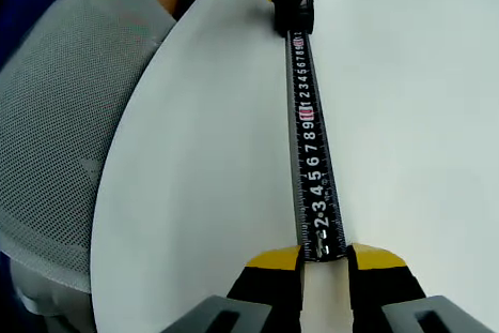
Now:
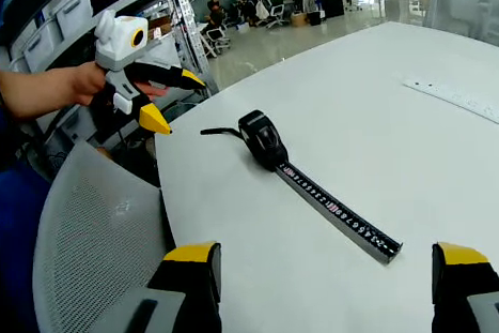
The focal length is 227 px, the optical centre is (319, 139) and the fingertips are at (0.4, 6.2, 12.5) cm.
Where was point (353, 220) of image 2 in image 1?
[316, 151]
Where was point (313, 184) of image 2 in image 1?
[311, 71]
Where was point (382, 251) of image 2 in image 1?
[311, 239]
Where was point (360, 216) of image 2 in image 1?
[329, 153]
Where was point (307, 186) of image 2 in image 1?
[301, 68]
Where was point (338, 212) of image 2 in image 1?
[307, 125]
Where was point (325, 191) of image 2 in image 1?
[317, 88]
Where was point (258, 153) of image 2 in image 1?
[279, 7]
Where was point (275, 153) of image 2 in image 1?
[297, 14]
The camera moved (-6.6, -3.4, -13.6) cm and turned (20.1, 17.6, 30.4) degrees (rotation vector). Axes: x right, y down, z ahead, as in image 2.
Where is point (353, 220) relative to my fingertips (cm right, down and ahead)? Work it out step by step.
Same point in image 1: (316, 151)
Lens distortion: small
Corrected for the turn = (316, 151) rotated by (-20.1, -17.6, -30.4) degrees = (274, 255)
Parallax in x = 274 − 353 = -79 px
Pixels from centre = 274 − 319 = -45 px
Depth = (focal length × move right − pixels from centre × move ahead) ÷ parallax = (227 × (-6.6) − (-45) × (-13.6)) ÷ (-79) = (-1498.2 − 612) ÷ (-79) = -2110.2 ÷ (-79) = 26.7 cm
Right of the camera ≈ 4.1 cm
Down from the camera ≈ 10.0 cm
From the fingertips = (right, down, depth) − fingertips = (4.1, 10.0, 26.7) − (0.4, 6.2, 12.5) = (3.7, 3.8, 14.2) cm
Between the fingers? no
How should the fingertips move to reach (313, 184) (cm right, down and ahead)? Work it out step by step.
Same point in image 1: (311, 71)
Lens distortion: small
Corrected for the turn = (311, 71) rotated by (-20.1, -17.6, -30.4) degrees = (228, 180)
Parallax in x = 228 − 313 = -85 px
Pixels from centre = 228 − 319 = -91 px
Depth = (focal length × move right − pixels from centre × move ahead) ÷ parallax = (227 × (-6.6) − (-91) × (-13.6)) ÷ (-85) = (-1498.2 − 1237.6) ÷ (-85) = -2735.8 ÷ (-85) = 32.2 cm
Right of the camera = (x − centre x) × depth ÷ focal length = (313 − 319) × 32.2 ÷ 227 = -0.9 cm
Down from the camera = (y − centre y) × depth ÷ focal length = (184 − 139) × 32.2 ÷ 227 = 6.4 cm
From the fingertips = (right, down, depth) − fingertips = (-0.9, 6.4, 32.2) − (0.4, 6.2, 12.5) = (-1.3, 0.2, 19.7) cm
Between the fingers? no
